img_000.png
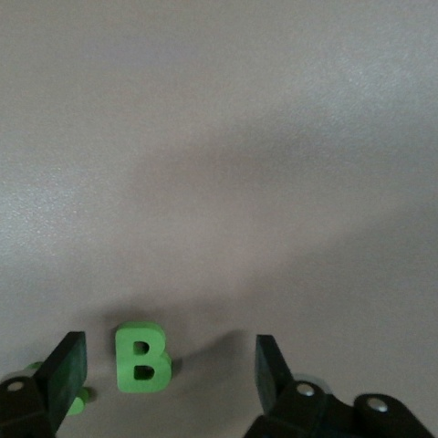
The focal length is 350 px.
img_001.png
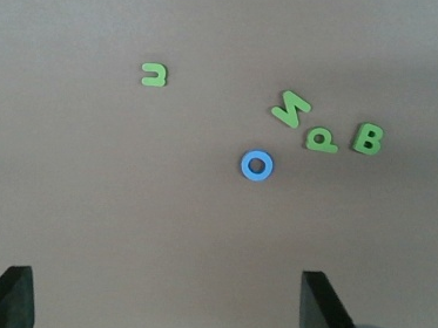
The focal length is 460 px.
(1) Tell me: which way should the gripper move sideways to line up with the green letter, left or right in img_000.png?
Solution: Left
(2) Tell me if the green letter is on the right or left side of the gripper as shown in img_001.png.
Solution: Right
